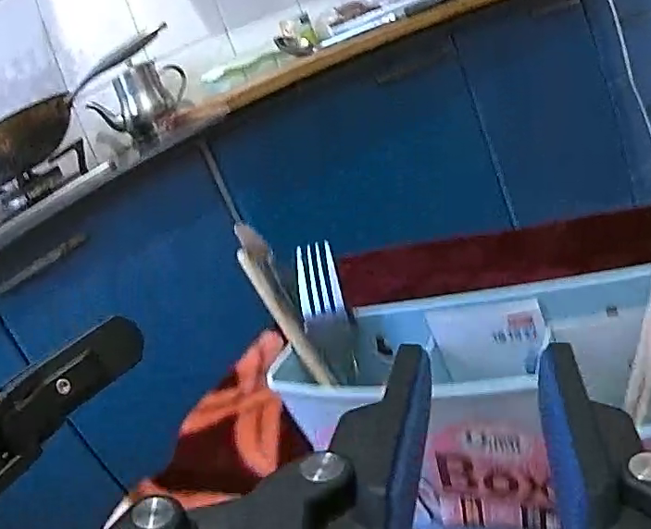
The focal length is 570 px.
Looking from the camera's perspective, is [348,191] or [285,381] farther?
[348,191]

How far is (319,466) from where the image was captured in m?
0.08

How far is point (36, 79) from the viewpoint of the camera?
3.538 ft

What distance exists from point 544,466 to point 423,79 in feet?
2.63

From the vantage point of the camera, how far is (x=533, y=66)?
3.261 ft

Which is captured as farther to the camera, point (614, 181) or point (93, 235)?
point (614, 181)

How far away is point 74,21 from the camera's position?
1086 millimetres

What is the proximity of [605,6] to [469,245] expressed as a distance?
0.89 m

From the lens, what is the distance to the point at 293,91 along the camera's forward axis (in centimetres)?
81.1

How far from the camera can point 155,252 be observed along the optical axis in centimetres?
77.8

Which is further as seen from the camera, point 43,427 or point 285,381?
point 285,381

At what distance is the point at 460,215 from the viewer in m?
0.98

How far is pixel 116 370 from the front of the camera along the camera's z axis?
0.19m

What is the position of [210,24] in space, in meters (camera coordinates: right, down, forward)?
(-0.288, -0.534, 1.211)

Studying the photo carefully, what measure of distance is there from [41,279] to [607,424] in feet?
2.52

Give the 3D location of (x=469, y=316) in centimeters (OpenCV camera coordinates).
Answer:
(6.7, 2.5, 26.0)

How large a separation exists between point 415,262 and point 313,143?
356mm

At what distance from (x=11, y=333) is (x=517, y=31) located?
3.272 ft

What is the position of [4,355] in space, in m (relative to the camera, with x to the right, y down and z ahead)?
(-0.462, 0.132, 0.703)

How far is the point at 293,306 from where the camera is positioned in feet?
0.96

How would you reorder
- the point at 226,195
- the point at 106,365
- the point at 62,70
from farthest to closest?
1. the point at 62,70
2. the point at 226,195
3. the point at 106,365

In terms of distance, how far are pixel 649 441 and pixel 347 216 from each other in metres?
0.73

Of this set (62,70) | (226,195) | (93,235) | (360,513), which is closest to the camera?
(360,513)
